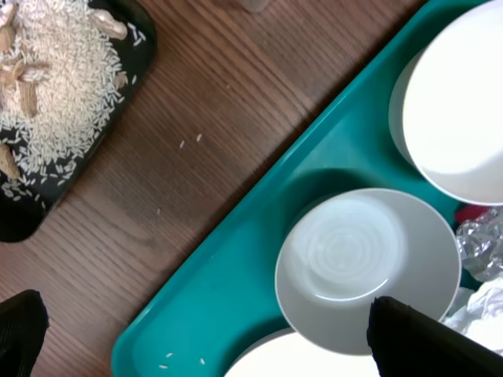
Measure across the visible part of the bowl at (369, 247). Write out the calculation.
Real span ≈ 12.1 cm
Edge pixels: (282, 309), (449, 227)
Span in pixels = √((449 - 282)² + (309 - 227)²) = 186 px
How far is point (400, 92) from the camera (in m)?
0.209
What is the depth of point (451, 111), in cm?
22.9
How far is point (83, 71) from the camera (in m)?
0.240
